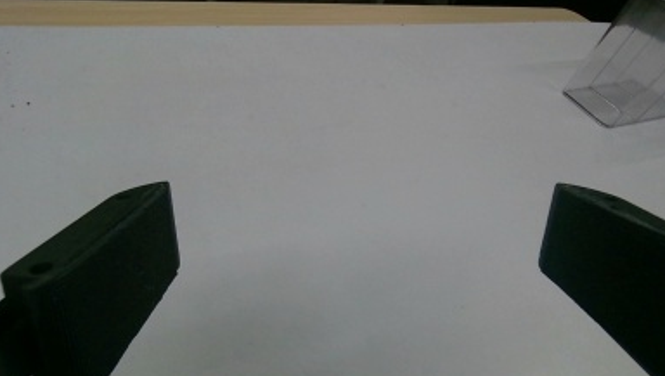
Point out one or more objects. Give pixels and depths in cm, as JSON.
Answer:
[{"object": "organizer", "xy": [634, 73], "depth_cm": 34.0}]

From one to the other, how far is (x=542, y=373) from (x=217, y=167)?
0.21 m

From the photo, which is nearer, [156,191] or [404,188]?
[156,191]

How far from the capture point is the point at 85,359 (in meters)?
0.06

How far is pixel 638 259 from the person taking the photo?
0.07 m

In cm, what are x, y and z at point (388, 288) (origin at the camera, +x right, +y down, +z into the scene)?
(3.0, 5.3, 19.8)

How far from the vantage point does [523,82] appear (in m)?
0.38

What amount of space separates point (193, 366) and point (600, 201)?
15.7 centimetres

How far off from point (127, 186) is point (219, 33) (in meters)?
0.19

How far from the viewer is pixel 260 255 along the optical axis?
7.81 inches

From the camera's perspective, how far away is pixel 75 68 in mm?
277

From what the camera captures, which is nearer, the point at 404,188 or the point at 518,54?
the point at 404,188

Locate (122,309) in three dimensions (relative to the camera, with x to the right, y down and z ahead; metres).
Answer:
(-0.039, 0.022, 0.069)

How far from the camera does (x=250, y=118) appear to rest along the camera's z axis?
0.893ft

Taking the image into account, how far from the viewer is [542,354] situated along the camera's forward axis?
0.615 feet

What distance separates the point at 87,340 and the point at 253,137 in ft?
0.68

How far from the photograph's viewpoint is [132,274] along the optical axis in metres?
0.07

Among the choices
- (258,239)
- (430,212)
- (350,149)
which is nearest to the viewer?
(258,239)
